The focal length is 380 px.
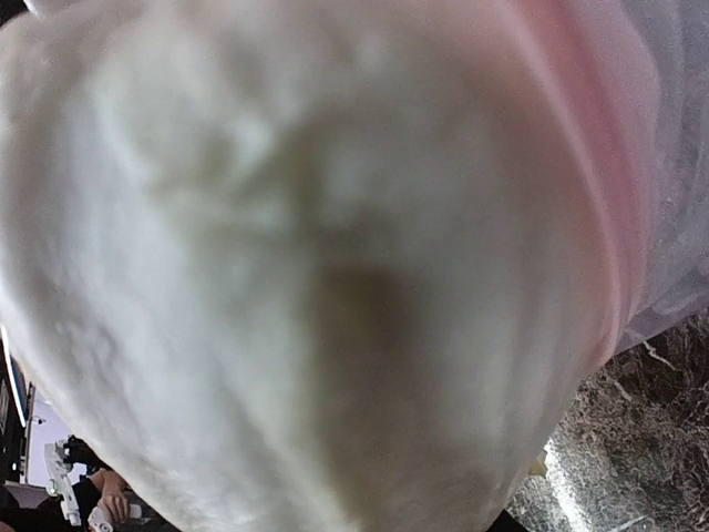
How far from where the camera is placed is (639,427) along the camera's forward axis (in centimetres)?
17.5

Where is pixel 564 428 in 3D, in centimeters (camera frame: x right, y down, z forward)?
(15.3, 11.2, 21.7)

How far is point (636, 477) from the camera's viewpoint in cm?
16.5

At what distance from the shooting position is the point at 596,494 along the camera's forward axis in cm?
18.2

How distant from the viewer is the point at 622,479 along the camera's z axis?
0.565ft

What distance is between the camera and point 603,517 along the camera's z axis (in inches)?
6.76

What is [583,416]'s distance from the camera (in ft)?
0.684

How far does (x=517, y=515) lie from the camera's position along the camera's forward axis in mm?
220

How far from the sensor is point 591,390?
210mm

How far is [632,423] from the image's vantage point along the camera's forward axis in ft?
0.589
